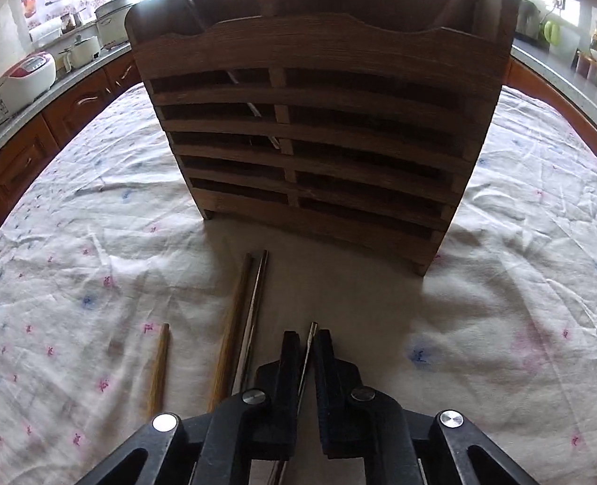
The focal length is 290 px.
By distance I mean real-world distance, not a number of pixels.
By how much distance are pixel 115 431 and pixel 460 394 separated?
164 millimetres

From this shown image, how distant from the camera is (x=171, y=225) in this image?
178 mm

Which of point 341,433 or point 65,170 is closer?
point 341,433

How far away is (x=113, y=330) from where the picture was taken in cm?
13.2

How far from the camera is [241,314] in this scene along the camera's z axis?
0.440ft

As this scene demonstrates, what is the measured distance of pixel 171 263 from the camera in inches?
6.22

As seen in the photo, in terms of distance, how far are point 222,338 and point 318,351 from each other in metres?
0.050

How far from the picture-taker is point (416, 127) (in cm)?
8.9

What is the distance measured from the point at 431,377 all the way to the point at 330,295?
62mm

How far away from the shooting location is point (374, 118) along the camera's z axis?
9.4 centimetres

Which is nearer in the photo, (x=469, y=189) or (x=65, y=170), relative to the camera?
(x=469, y=189)

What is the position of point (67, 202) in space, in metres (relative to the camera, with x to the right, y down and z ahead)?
(-0.230, -0.045, 0.219)

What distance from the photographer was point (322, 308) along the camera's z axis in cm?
13.4

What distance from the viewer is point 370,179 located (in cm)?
11.2

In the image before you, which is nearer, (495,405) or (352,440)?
(352,440)

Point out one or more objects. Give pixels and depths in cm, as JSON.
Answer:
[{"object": "shorter-looking wooden chopstick", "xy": [159, 365], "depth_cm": 11.8}, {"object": "slatted wooden utensil holder", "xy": [321, 130], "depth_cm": 10.3}]

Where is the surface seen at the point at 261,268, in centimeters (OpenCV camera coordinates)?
(-1.9, 1.3, 14.8)

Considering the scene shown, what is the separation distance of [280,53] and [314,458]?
0.150 metres
